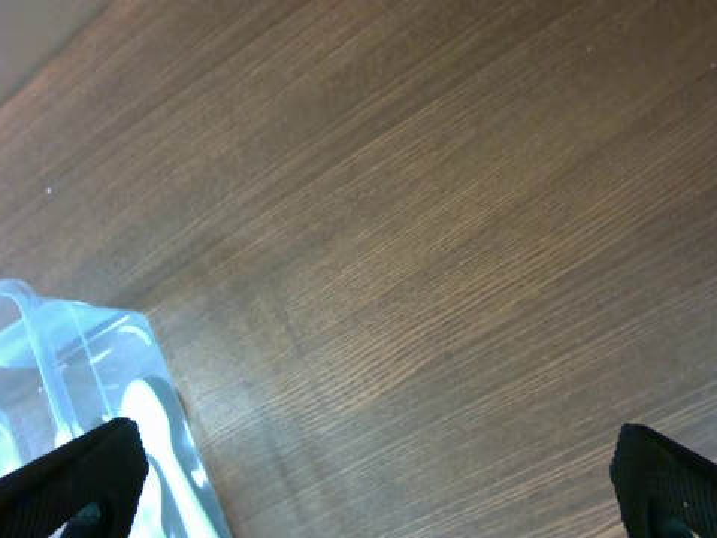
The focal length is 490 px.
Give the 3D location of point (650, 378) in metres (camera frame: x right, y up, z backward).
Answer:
(0.154, -0.058, -0.247)

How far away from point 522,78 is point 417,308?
0.505 ft

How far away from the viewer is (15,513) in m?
0.065

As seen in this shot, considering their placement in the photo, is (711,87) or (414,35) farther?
(414,35)

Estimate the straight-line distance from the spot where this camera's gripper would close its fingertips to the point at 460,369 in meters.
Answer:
0.195

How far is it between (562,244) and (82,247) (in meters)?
0.349

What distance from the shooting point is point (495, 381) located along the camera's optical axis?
0.272 m

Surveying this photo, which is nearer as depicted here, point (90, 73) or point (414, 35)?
point (414, 35)

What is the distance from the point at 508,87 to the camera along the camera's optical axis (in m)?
0.292

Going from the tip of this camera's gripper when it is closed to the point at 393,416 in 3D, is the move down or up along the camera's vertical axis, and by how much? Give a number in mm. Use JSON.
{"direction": "down", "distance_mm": 53}

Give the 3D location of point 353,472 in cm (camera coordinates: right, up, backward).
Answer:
(-0.3, -12.3, -29.2)

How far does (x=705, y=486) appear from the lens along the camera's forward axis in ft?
0.220

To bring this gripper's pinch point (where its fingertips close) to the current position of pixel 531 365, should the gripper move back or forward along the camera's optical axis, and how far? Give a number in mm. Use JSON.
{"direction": "forward", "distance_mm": 173}

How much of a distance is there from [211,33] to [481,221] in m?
0.253

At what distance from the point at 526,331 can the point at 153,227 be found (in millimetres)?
272

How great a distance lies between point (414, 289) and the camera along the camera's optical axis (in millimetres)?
295

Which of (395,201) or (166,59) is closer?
(395,201)

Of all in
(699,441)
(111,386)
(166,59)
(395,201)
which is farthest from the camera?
(166,59)

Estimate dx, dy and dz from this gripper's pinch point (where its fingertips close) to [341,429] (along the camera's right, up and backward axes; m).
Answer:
(-0.014, -0.064, -0.203)

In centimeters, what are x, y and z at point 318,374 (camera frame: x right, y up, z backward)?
(-2.5, -6.6, -30.8)

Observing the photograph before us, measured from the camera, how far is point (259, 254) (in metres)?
0.332

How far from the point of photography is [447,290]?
11.34 inches

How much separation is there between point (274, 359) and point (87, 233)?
0.623 ft

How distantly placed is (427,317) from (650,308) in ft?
0.396

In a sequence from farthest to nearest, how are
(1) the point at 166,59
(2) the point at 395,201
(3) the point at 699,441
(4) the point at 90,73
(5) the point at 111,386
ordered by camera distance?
(4) the point at 90,73 > (1) the point at 166,59 > (5) the point at 111,386 > (2) the point at 395,201 > (3) the point at 699,441

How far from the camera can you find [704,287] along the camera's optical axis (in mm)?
245

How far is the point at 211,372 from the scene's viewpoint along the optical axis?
1.091 ft
